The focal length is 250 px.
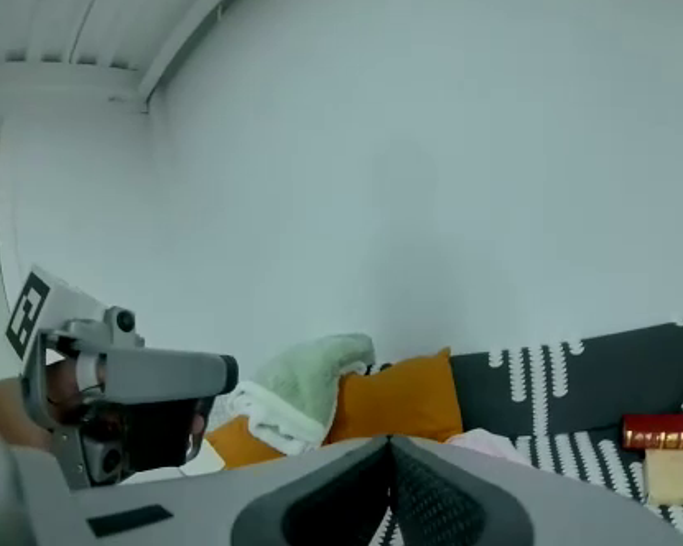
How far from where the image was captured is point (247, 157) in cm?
117.7

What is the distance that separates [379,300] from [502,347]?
48.2 cm

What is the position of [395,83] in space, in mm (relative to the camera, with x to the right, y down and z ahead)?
(162, -677, 773)

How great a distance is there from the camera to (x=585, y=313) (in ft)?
1.78

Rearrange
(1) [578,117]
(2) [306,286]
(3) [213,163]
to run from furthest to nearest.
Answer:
(3) [213,163] > (2) [306,286] > (1) [578,117]

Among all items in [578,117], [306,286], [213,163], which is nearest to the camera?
[578,117]

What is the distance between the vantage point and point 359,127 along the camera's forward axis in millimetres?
869

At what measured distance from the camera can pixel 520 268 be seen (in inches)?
25.48

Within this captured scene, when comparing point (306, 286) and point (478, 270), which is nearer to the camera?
point (478, 270)

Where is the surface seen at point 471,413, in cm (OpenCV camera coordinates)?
(43.8, 48.0, 68.7)

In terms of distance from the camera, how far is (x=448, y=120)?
70.8 cm

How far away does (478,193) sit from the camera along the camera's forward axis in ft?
2.27

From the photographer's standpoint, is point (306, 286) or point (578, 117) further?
point (306, 286)

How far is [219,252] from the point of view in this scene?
1390 mm

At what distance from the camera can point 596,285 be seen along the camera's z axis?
51.8cm

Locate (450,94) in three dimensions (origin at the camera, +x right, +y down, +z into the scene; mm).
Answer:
(325, -599, 690)

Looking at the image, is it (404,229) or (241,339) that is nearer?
(404,229)

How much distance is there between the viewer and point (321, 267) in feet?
3.38

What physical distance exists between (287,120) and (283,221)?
1.435 feet

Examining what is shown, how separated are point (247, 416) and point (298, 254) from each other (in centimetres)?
66.1

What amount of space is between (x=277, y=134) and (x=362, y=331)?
93.6cm

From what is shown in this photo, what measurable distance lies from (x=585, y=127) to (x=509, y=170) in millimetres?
285

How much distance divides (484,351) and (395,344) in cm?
33.8
